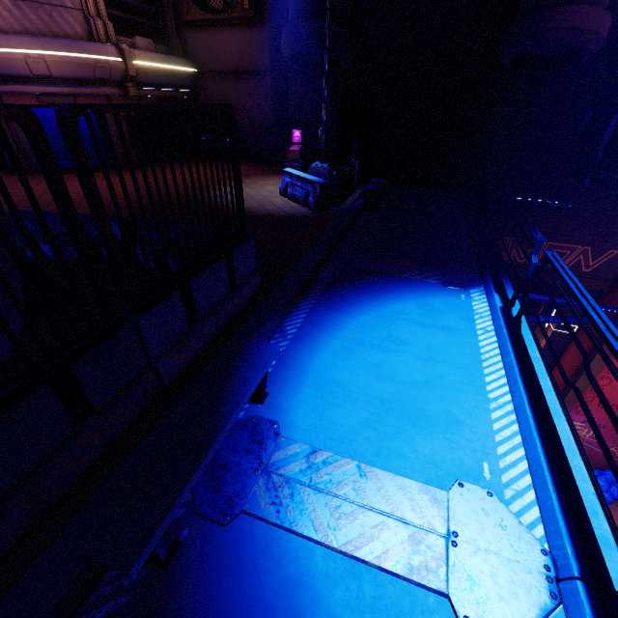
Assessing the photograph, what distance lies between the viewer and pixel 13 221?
6316 mm

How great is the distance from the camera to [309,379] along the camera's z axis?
4.00 m

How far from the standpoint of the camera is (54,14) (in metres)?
11.5

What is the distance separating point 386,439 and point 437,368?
4.65 ft

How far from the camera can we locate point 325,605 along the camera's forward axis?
7.22ft

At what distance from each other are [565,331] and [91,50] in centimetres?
2377

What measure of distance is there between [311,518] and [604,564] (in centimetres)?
216

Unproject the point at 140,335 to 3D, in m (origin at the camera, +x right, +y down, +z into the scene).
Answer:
(-1.78, 0.28, 3.27)

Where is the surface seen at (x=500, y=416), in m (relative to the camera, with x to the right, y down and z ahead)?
(2.21, 1.24, 3.57)

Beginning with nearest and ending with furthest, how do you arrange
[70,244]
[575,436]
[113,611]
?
[113,611] < [575,436] < [70,244]

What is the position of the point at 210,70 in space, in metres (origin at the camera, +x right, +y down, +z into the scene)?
(-5.35, -12.91, 16.69)

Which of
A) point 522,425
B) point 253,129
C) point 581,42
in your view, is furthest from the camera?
point 253,129

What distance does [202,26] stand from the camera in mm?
15484

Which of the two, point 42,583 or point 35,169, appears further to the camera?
point 35,169

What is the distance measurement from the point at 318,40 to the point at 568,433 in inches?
491

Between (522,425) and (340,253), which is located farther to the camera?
(340,253)

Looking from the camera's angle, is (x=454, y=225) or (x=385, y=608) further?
(x=454, y=225)

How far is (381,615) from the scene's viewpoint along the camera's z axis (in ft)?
7.11

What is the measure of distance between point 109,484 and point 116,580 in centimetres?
76

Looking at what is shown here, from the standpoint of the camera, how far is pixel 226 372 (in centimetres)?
317

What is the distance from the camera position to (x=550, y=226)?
12844 millimetres

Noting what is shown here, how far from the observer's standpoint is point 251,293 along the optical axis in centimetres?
529

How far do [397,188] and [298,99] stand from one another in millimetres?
6023
